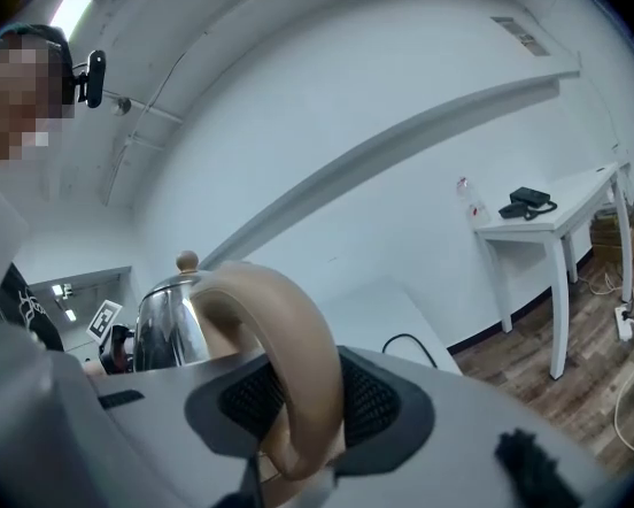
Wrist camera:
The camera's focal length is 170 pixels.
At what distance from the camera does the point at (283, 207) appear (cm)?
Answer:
114.9 cm
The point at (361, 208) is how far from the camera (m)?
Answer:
1.014 m
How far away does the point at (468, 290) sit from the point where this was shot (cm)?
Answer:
86.9 cm
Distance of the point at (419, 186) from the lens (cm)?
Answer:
90.0 cm
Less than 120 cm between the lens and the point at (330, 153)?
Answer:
Yes
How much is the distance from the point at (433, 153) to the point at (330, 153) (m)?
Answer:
0.627 m
